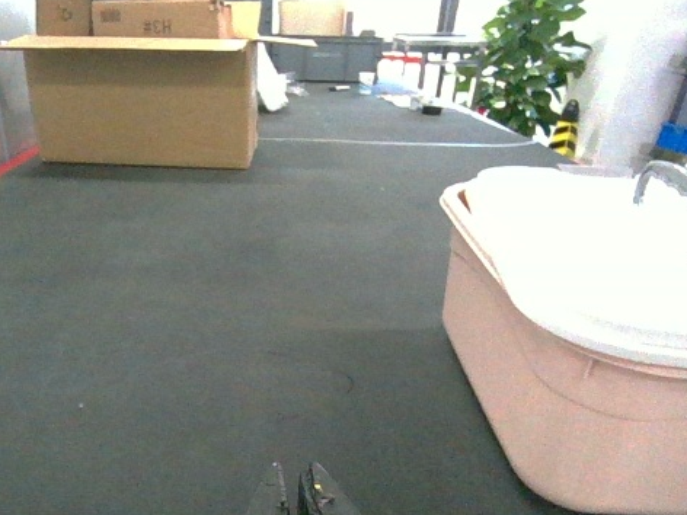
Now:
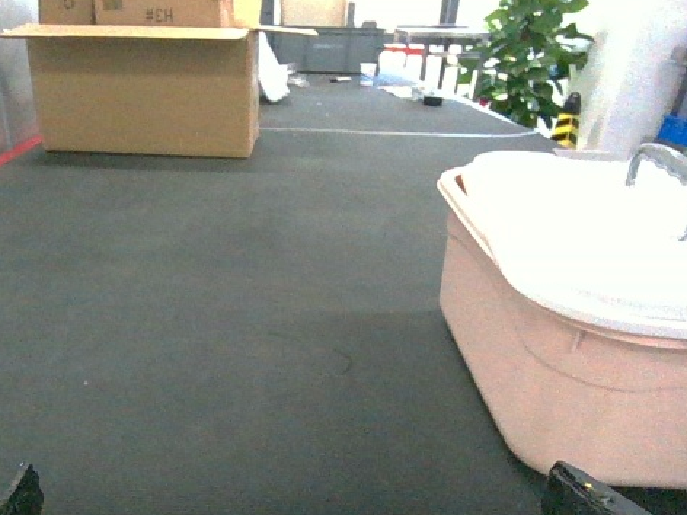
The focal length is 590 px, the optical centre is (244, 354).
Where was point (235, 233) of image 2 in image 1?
[233, 247]
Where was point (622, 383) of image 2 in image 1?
[634, 412]
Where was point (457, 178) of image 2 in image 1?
[460, 194]
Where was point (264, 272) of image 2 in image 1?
[263, 288]
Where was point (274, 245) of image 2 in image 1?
[273, 259]
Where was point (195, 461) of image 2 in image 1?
[193, 489]
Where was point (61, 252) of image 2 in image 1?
[58, 267]
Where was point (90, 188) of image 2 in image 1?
[88, 200]
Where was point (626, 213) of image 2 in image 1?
[635, 232]
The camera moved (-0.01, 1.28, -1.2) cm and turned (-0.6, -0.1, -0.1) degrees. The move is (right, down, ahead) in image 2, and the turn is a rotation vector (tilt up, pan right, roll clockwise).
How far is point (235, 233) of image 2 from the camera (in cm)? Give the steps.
Match in image 1: (233, 247)
Lens distortion: small
With the camera's turn undone = (233, 247) rotated by (0.6, 0.1, 0.1) degrees = (234, 241)
Disparity in y = 241 − 233 = 8 px, too small to triangulate
Depth ≈ 86.0 cm
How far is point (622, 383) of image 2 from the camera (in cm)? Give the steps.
Match in image 1: (634, 412)
Lens distortion: small
With the camera's turn undone = (634, 412) rotated by (0.6, 0.1, 0.1) degrees = (635, 407)
Disparity in y = 407 − 383 = 24 px
Pixels from centre = 407 − 354 = 53 px
Depth = (focal length × move down − pixels from centre × move ahead) / disparity = (590 × 1.28 − 53 × (-1.2)) / 24 = (755.2 − (-63.6)) / 24 = 818.8 / 24 = 34.1 cm
